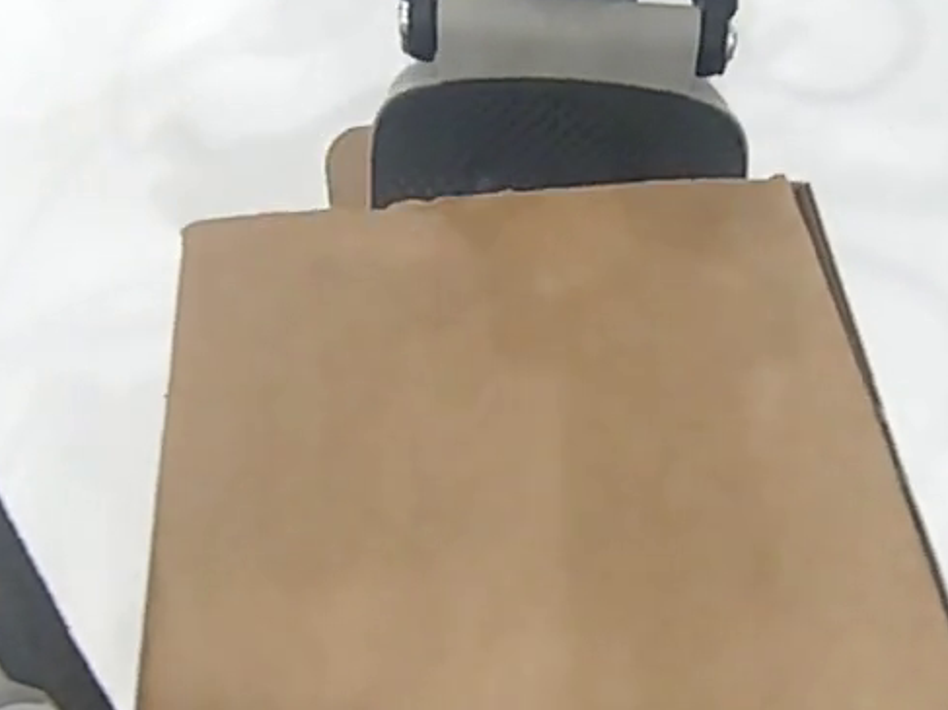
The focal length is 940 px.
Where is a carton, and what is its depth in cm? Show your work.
Pixel: (540, 543)
Edge pixels: (148, 590), (920, 523)
Apparent size = sqrt((920 - 148)**2 + (590 - 523)**2) = 775 px
Actual size ~ 8.2 cm
Depth = focal length * actual size / apparent size = 940 * 8.2 / 775 = 9.9 cm
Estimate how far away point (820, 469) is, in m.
0.102
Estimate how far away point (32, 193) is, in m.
0.240
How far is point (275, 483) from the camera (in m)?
0.103
